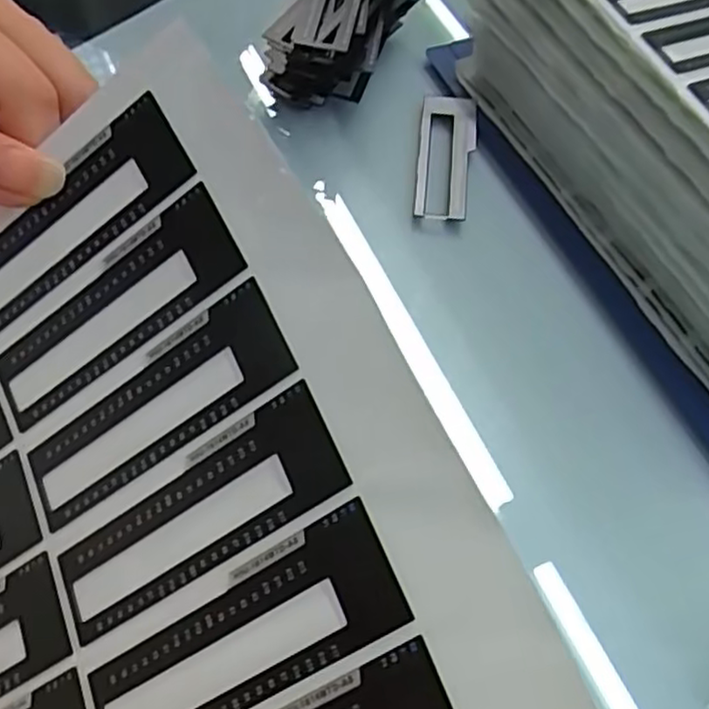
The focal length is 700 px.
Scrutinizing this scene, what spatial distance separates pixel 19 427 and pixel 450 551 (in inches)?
5.34

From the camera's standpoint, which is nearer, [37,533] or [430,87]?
[37,533]

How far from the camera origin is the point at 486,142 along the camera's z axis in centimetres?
36.6

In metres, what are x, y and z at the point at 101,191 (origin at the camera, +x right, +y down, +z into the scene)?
(-0.073, -0.047, 0.201)

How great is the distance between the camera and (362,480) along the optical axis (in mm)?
159

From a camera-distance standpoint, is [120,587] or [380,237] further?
[380,237]

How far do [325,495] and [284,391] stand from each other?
2.8cm

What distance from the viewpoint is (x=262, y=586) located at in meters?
0.164

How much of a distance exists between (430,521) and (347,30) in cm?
26.1

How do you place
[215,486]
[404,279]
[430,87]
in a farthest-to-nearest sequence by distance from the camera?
1. [430,87]
2. [404,279]
3. [215,486]

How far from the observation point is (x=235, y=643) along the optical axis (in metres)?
0.164

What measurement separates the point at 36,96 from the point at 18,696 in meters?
0.167

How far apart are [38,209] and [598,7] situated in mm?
247

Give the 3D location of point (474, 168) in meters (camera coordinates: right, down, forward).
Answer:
(0.061, -0.095, 0.356)

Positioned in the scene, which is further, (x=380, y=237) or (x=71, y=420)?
(x=380, y=237)

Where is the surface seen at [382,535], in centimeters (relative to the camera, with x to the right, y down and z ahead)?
(0.6, 4.0, 15.5)

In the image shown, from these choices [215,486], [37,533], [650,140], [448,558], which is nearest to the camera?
[448,558]

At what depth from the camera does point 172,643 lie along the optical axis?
171 millimetres

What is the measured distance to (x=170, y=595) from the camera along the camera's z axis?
17.5 centimetres

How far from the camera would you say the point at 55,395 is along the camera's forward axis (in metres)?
0.203

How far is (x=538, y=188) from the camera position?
34.5 centimetres

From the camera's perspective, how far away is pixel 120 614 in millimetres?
179

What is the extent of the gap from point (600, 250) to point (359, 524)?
8.85 inches
